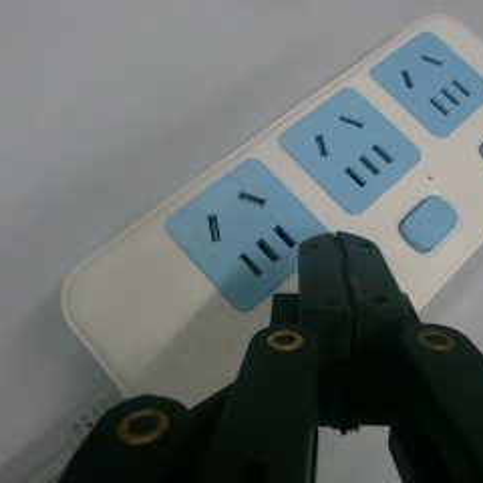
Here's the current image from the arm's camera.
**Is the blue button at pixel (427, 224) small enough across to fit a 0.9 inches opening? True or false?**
true

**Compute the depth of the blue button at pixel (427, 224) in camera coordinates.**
5.2 inches

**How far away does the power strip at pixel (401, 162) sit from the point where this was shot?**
5.4 inches

